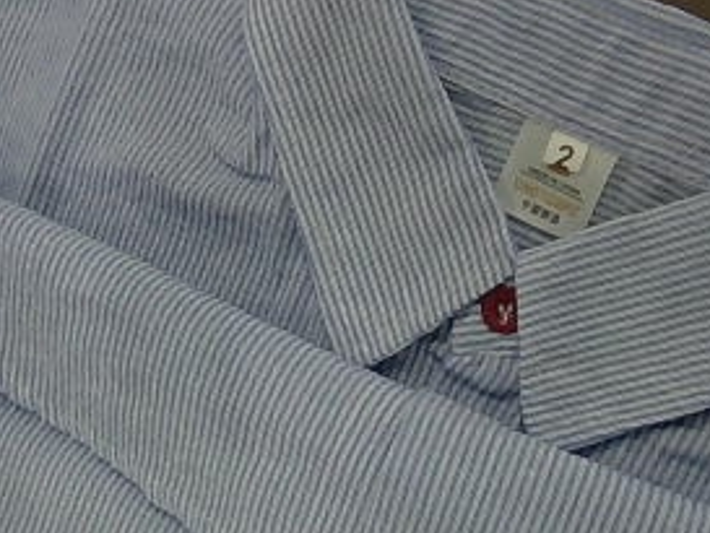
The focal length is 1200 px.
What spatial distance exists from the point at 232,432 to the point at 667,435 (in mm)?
111

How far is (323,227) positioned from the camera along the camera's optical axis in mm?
315

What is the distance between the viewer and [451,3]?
316mm

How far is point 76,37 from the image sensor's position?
0.343m

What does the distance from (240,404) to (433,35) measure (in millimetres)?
108

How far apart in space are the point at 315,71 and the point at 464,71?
0.039m

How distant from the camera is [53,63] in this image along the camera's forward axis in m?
0.345

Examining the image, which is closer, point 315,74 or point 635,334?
point 635,334

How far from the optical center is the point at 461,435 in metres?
0.289

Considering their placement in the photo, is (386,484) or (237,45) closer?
(386,484)

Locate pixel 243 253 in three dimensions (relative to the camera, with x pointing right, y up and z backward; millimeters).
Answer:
(-30, 3, -327)

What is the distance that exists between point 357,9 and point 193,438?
121mm

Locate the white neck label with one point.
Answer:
[557, 167]

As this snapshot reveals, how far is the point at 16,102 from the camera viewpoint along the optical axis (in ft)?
1.142

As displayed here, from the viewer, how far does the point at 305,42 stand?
322mm

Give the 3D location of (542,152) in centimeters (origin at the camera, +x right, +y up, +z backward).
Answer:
(4.7, 2.8, -30.7)

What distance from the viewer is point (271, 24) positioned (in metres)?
0.324

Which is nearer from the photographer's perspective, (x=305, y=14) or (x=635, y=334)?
(x=635, y=334)
